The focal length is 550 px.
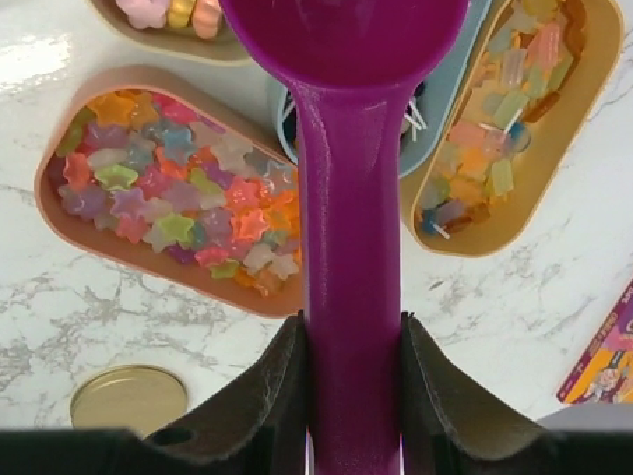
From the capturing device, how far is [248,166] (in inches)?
13.13

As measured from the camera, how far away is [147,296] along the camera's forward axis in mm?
390

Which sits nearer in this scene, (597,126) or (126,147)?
(126,147)

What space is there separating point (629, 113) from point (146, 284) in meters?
0.391

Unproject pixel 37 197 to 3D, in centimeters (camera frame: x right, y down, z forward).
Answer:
(-14.0, -2.0, 28.7)

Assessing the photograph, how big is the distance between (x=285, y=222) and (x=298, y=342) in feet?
0.797

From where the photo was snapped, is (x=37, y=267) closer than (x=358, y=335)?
No

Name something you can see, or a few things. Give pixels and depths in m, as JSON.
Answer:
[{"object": "purple scoop", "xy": [352, 183], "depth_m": 0.120}]

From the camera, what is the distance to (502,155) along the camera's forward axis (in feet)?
1.254

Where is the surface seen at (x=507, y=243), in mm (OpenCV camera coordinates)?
(142, 5, 395)

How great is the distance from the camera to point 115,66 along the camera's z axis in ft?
1.000

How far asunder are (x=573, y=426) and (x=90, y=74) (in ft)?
2.192

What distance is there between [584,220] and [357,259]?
419mm

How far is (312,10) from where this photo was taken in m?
0.113

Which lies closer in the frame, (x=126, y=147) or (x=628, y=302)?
(x=126, y=147)

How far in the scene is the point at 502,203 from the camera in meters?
0.405

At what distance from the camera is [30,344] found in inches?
15.13

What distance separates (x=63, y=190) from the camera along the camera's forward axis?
0.306 m
